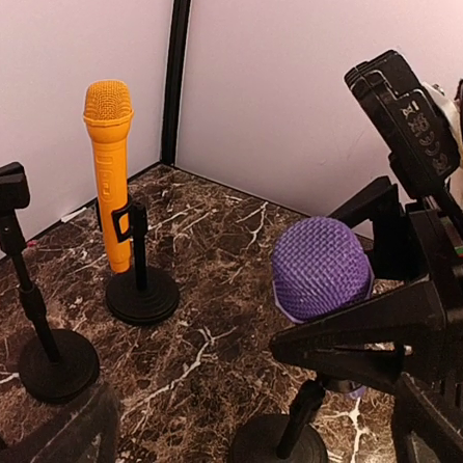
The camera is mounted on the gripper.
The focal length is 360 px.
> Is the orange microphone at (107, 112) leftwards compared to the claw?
Yes
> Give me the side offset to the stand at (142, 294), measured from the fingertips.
Left 15.8 cm
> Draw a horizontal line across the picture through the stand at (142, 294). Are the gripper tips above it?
No
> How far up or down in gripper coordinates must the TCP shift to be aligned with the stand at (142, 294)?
Down 22.1 cm
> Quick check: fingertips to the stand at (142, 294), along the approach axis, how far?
34.5 cm
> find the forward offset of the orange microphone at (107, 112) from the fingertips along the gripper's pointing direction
24.6 cm
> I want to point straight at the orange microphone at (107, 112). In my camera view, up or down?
Up
